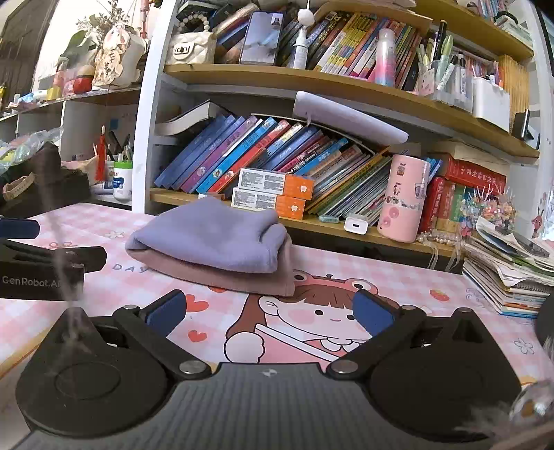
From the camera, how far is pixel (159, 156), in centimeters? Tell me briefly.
The camera is 57.2 centimetres from pixel (159, 156).
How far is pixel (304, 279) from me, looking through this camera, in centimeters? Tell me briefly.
Its depth is about 35.4 centimetres.
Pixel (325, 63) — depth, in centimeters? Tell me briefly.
It's roughly 47.2 centimetres from the lens.
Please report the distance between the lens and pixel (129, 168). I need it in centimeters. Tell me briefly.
Approximately 58.8 centimetres.
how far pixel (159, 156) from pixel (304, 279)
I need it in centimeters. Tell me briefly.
45.5 centimetres or so.
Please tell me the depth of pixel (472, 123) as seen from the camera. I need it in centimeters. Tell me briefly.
37.8 centimetres from the camera.
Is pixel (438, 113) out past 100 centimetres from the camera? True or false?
False.
